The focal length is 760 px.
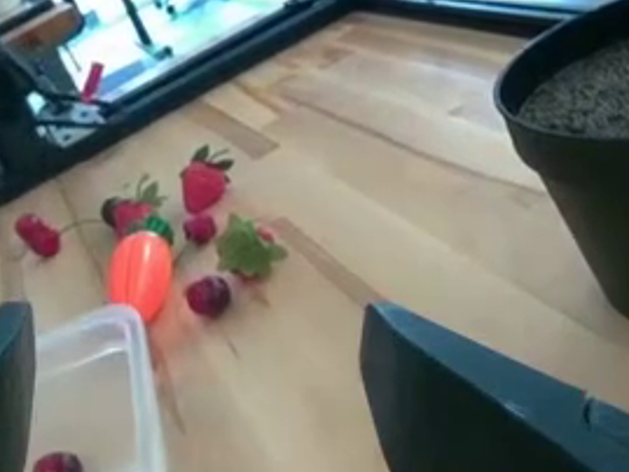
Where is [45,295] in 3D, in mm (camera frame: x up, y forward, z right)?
(-42, 510, -186)

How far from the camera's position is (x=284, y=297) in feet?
1.36

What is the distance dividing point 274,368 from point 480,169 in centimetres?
17.3

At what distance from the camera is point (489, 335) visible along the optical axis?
0.34 m

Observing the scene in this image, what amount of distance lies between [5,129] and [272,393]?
0.46 meters

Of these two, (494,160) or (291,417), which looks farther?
(494,160)

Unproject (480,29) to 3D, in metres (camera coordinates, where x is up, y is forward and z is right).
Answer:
(0.162, 0.632, 0.126)

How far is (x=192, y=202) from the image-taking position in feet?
1.74

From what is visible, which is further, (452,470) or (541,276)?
(541,276)

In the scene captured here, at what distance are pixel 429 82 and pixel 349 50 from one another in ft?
0.47

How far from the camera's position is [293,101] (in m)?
0.65

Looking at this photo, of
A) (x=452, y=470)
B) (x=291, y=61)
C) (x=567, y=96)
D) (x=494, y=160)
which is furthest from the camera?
(x=291, y=61)

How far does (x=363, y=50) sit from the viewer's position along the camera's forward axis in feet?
2.25

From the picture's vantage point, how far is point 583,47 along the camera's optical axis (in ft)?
1.11

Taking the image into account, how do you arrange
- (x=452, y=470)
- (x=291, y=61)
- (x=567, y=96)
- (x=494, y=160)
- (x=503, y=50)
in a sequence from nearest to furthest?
1. (x=452, y=470)
2. (x=567, y=96)
3. (x=494, y=160)
4. (x=503, y=50)
5. (x=291, y=61)

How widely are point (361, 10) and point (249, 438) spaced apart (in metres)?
0.55

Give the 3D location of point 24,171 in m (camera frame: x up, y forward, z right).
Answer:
(0.062, 0.704, -0.280)

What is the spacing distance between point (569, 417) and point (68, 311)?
443mm

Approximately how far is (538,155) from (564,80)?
0.185 feet

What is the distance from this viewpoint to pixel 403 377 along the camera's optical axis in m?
0.10

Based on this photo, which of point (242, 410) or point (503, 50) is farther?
point (503, 50)

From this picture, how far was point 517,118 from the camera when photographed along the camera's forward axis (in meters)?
0.29

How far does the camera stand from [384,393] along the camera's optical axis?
10.5 cm
